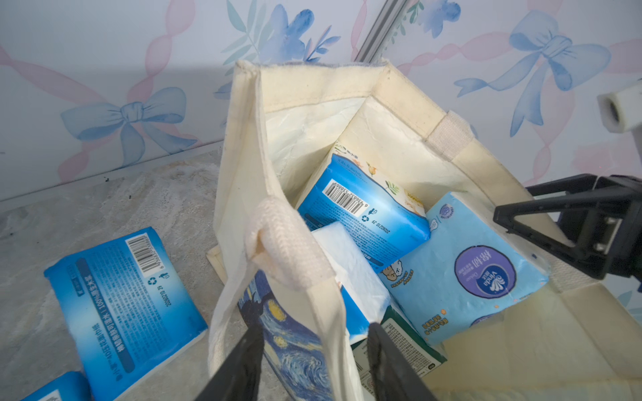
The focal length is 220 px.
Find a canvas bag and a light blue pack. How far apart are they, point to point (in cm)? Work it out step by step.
Canvas bag: at (295, 105), depth ≈ 15.3 cm
Light blue pack: at (466, 274), depth ≈ 21.7 cm
Difference in the image plane ≈ 20.4 cm
Depth difference = 21.7 − 15.3 = 6.4 cm
Total distance = √(difference in the image plane² + depth difference²) = √(20.4² + 6.4²) = 21.4 cm
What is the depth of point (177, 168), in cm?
37.4
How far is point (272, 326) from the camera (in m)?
0.175
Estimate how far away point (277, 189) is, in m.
0.100
